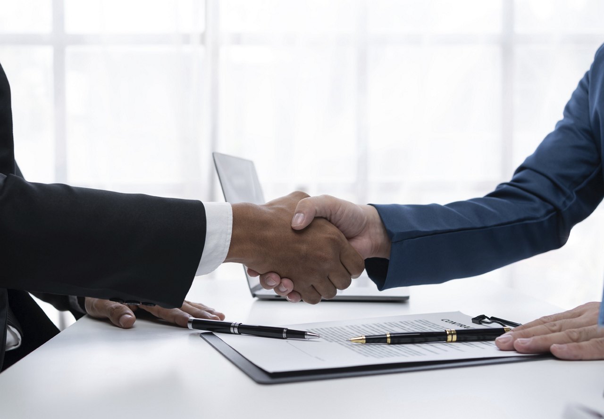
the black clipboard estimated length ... 10 inches
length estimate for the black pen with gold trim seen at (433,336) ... 5 inches
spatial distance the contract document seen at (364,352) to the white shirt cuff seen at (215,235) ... 8 inches
